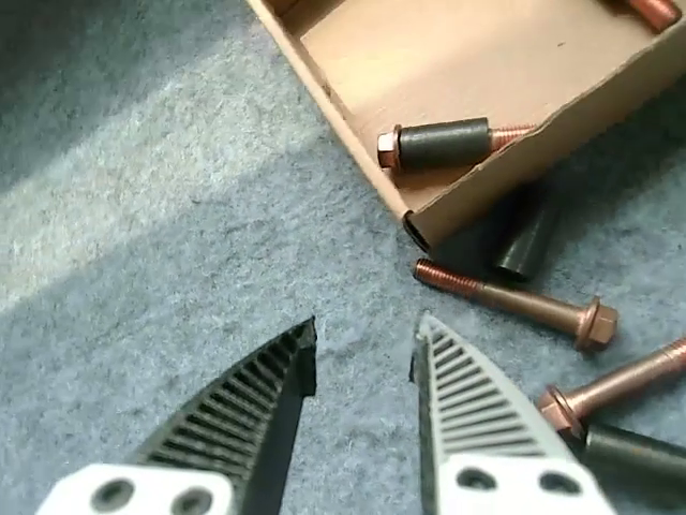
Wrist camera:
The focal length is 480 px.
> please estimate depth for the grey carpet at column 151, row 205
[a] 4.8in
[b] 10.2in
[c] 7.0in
b
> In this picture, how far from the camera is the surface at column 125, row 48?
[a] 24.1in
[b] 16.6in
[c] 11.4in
c
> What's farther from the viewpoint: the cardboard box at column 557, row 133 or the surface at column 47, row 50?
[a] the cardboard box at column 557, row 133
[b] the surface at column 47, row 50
b
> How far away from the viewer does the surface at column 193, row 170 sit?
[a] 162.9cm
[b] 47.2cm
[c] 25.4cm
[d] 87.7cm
c
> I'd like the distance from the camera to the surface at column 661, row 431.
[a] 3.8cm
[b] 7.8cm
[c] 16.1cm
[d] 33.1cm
c
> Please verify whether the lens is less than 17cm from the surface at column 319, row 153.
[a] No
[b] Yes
a
